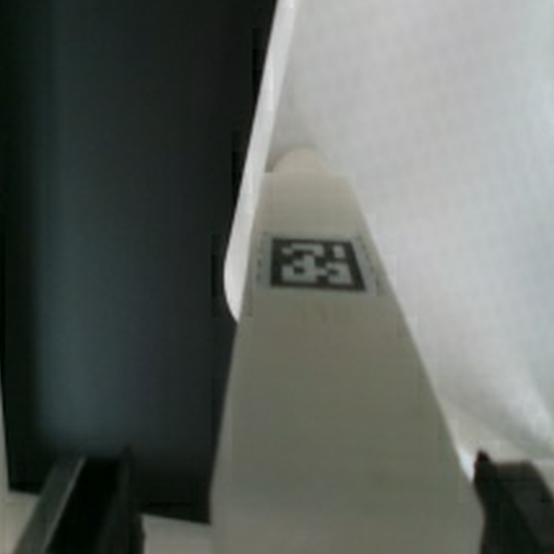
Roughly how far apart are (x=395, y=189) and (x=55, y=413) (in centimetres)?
16.8

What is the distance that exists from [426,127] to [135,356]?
0.140 metres

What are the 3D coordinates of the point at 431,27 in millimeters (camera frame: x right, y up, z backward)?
(60, 55, -158)

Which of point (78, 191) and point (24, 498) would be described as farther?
point (24, 498)

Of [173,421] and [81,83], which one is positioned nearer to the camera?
[81,83]

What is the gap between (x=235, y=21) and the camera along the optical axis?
0.161 m

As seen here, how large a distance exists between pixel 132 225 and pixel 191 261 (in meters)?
0.027

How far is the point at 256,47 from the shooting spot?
16.2 cm

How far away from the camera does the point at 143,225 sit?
0.583ft

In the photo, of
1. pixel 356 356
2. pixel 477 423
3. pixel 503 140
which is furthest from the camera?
pixel 477 423

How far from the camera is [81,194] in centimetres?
17.6

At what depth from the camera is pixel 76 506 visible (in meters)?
0.074

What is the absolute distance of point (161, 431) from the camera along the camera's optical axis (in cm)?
19.7

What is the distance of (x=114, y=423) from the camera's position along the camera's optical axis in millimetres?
197

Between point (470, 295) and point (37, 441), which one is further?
point (37, 441)

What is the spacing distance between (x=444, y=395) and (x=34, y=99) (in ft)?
0.630

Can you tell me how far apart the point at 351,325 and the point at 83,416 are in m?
0.164

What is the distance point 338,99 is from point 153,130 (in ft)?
0.253

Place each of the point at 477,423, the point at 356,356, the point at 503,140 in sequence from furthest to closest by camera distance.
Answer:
1. the point at 477,423
2. the point at 503,140
3. the point at 356,356

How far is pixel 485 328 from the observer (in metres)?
0.180

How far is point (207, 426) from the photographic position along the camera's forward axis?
0.195 metres

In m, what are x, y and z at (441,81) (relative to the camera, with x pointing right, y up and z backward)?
(0.065, 0.044, -0.162)

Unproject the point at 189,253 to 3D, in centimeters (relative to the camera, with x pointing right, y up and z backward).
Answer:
(-3.9, 0.6, -17.9)
